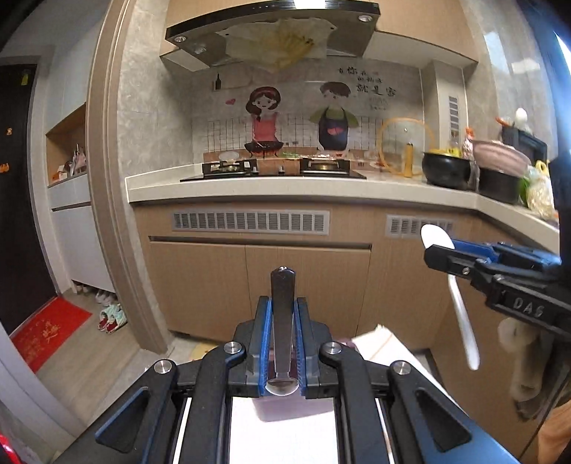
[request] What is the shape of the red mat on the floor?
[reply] Roughly rectangular
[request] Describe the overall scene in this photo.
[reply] This is an indoor kitchen area with wood-toned cabinets, a pale countertop and cartoon figures decorating the back wall. Black robotic equipment with blue parts reaches in from the bottom and the right. A dark doorway with a mat on the floor is on the left.
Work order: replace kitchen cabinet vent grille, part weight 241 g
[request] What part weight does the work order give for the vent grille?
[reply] The work order gives a part weight of 241 g.
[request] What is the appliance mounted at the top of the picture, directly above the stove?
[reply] It is a range hood.
[request] Estimate the distance that separates the point at (99, 154) and the point at (285, 441). Answer in a sentence.
[reply] The actual distance between the point at (99, 154) and the point at (285, 441) is close to 40.6 inches.
[request] Which is nearer to us in this shot, the point at (99, 154) or the point at (229, 354)? Answer in a sentence.
[reply] In the depth comparison of the point at (99, 154) and the point at (229, 354), the closer one is the point at (229, 354).
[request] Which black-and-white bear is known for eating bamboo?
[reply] The giant panda
[request] is the kitchen counter at (304, 187) nearer to camera compared to the point at (285, 441)
Write 1 for yes and 0 for no.
[reply] 0
